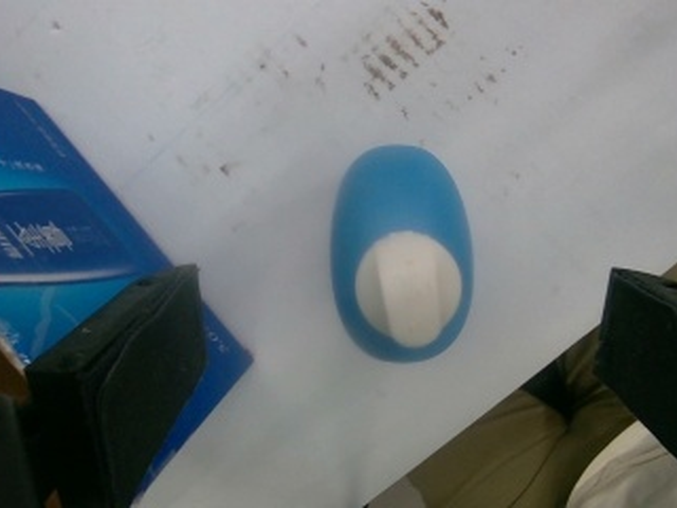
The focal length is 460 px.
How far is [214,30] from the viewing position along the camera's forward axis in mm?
321

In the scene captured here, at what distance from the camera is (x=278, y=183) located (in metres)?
0.328

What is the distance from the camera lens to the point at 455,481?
1.543 feet

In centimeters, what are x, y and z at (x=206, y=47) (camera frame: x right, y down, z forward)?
(-9.2, -14.4, 32.3)

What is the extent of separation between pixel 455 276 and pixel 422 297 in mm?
15

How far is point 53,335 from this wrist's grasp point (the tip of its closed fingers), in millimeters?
159

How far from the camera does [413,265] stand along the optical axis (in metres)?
0.134

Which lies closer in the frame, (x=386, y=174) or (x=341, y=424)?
(x=386, y=174)

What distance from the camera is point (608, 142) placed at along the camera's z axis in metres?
0.311

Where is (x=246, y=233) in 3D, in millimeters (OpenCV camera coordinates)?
(-66, -14, 333)

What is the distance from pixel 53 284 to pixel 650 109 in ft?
1.234

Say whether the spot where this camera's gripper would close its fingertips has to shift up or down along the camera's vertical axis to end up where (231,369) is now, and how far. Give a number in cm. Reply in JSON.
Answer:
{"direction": "down", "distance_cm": 6.8}

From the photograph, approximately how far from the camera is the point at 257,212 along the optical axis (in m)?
0.331

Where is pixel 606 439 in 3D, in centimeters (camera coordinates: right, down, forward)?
(26.8, 18.5, 44.7)

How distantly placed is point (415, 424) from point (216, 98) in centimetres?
27.6

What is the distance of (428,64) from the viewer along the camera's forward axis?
0.314 m

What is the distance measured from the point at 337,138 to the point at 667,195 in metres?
0.235

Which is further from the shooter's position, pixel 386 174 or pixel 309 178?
pixel 309 178

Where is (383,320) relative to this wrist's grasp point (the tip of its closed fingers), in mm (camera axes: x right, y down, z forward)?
(0, 12, 23)

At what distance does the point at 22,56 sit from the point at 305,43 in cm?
20.3

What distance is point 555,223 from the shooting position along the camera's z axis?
31.8 cm

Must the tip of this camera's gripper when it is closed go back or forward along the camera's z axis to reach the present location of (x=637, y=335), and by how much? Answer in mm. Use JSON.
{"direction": "back", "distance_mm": 31}

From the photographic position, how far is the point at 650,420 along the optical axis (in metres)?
0.079

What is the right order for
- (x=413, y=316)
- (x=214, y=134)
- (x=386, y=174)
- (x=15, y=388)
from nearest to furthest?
(x=413, y=316) → (x=386, y=174) → (x=15, y=388) → (x=214, y=134)

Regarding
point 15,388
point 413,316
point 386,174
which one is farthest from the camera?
point 15,388

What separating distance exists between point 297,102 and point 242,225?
9.5 centimetres

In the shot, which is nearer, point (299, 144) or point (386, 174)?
point (386, 174)
